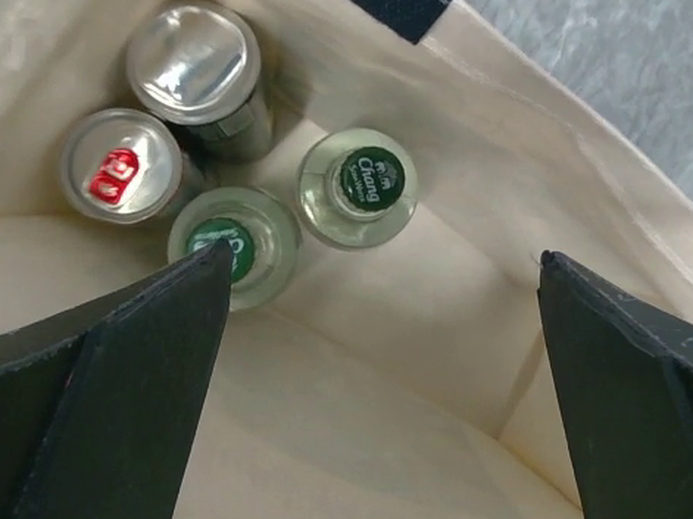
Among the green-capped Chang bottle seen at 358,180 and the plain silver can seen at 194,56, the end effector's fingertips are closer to the green-capped Chang bottle.
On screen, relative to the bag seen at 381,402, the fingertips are higher.
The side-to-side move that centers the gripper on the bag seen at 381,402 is 10 millimetres left.
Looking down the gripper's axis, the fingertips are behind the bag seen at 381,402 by 42 millimetres.
